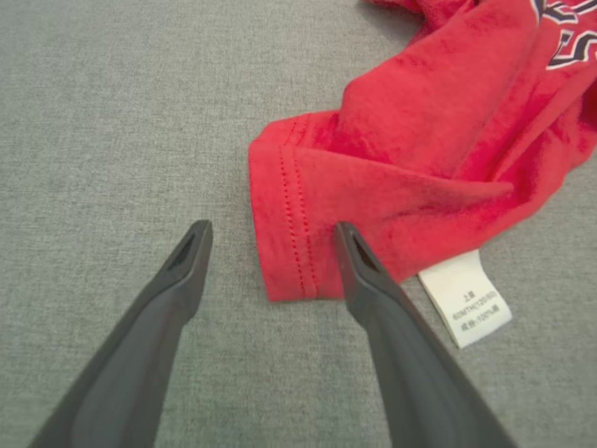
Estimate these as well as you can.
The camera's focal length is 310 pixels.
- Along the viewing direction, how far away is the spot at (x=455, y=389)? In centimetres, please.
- Its depth is about 6.0 centimetres.
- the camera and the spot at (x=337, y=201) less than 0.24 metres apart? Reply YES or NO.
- YES
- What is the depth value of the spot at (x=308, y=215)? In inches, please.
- About 4.3 inches.
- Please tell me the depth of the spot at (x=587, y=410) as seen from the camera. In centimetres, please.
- It's roughly 12.1 centimetres from the lens.
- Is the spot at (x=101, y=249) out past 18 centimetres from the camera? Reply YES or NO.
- NO
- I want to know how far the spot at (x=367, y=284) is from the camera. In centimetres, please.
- 8.2 centimetres.
